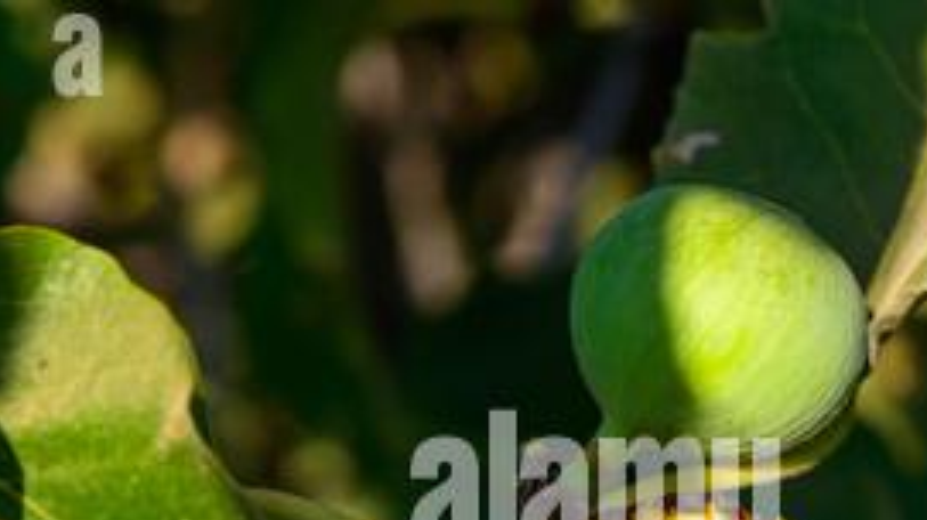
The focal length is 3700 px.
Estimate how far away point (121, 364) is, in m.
0.462
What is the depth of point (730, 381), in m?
0.471
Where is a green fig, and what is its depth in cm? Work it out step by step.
Position in the image: (716, 319)
Endpoints: (576, 282), (863, 360)
Apparent span = sqrt((863 - 576)**2 + (360 - 282)**2) = 297 px
Real span ~ 3.8 cm
Distance = focal length * real span / apparent span = 3700 * 3.8 / 297 = 47.3 cm
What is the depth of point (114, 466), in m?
0.461
